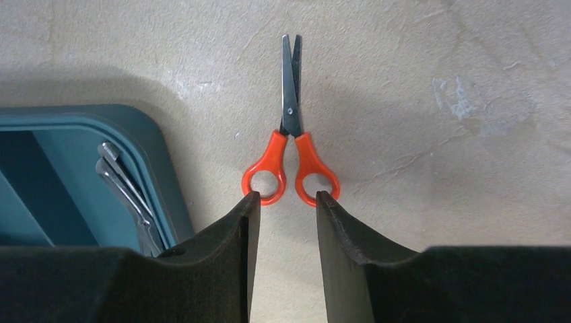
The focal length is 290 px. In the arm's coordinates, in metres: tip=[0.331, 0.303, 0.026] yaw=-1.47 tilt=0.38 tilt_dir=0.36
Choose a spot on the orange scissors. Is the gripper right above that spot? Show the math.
Orange scissors: pixel (307, 153)
Going straight down, the gripper lands at: (290, 183)
Error right in the image ≈ 0.009 m
Error up in the image ≈ 0.019 m
Image right, in the arm's axes = (cos(yaw), sin(yaw)) = (cos(-1.47), sin(-1.47)) = (0.101, -0.995)
Image up, in the arm's axes = (-sin(yaw), cos(yaw)) = (0.995, 0.101)
Move = error right · image right + error up · image up = 0.009 · (0.101, -0.995) + 0.019 · (0.995, 0.101) = (0.020, -0.007) m
Goal = tip + move = (0.331, 0.303) + (0.020, -0.007) = (0.351, 0.296) m
Length of the move = √(0.020² + (-0.007)²) = 0.021 m
Lined up (within 0.02 m)? 0.021 ≥ 0.02, so no
